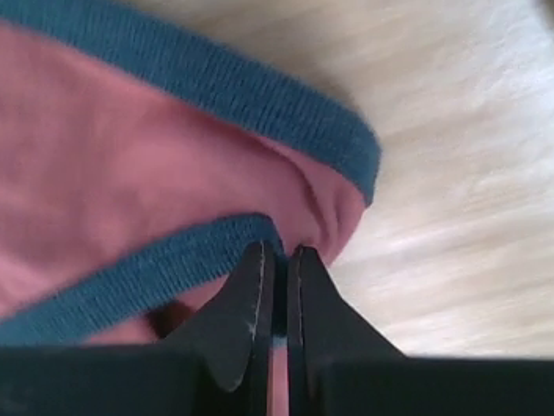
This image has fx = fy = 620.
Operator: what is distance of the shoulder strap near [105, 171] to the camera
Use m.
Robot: 0.161 metres
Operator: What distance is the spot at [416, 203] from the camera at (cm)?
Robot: 16.6 centimetres
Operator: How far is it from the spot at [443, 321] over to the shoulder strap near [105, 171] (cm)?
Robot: 10.5 centimetres
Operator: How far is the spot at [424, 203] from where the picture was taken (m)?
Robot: 0.166 metres
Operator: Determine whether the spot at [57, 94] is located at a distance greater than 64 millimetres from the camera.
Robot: yes
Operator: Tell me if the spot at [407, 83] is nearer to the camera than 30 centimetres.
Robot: yes
